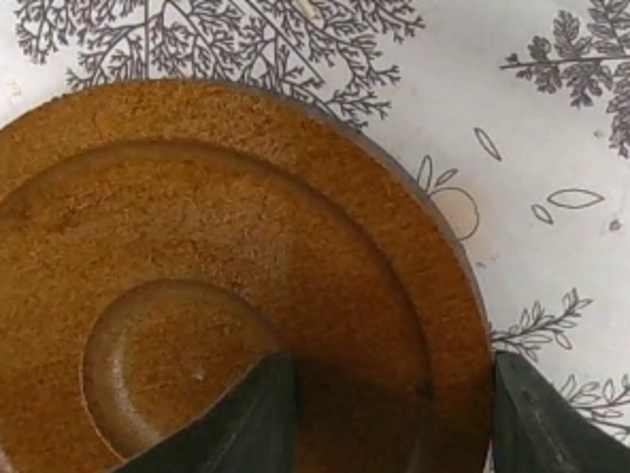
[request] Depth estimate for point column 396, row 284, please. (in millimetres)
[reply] About 143 mm
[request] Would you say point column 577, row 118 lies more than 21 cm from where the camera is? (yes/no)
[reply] No
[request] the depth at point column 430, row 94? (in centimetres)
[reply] About 14.4 cm
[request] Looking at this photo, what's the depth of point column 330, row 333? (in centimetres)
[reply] About 14.8 cm
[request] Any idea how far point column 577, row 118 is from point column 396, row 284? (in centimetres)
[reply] About 4.2 cm
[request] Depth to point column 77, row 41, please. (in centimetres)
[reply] About 15.4 cm
